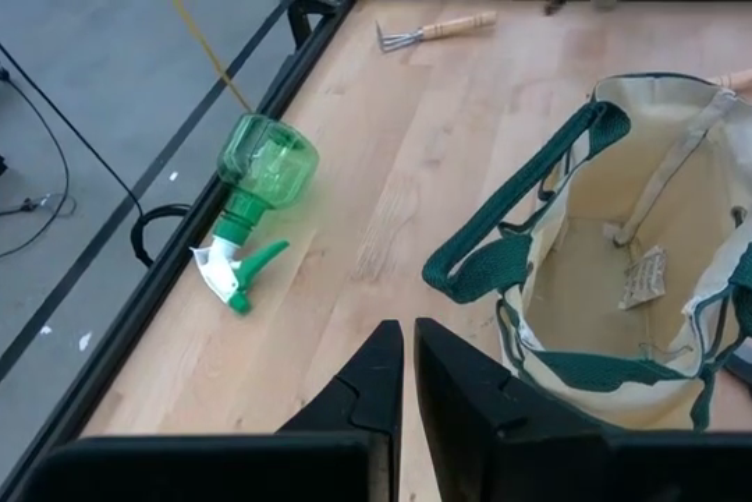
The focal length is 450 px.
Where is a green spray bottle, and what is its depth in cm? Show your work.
Location: (268, 161)
Endpoints: (218, 294), (282, 123)
Size in the image = √((282 − 218)² + (294 − 123)²) = 183 px
Actual size ≈ 16.3 cm
Depth = focal length × actual size / size in the image = 450 × 16.3 / 183 = 40.1 cm
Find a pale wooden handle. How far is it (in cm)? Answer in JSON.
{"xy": [447, 28], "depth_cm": 57.6}
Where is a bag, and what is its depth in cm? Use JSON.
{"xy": [621, 272], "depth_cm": 35.3}
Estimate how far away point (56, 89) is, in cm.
239.1
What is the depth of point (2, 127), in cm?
225.9
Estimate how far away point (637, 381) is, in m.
0.176
